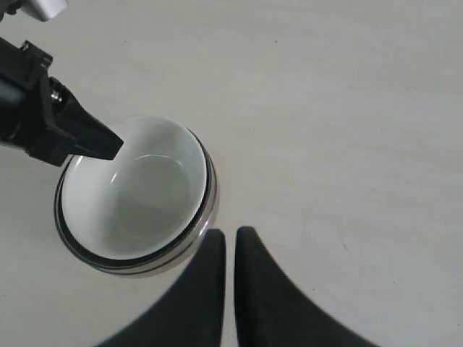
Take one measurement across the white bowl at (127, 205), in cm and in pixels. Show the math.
Actual size ≈ 12.9 cm
Edge pixels: (75, 238), (196, 138)
Size in the image = √((196 − 75)² + (238 − 138)²) = 157 px
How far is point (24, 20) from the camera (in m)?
0.572
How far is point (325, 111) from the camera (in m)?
0.405
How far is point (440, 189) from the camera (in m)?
0.344
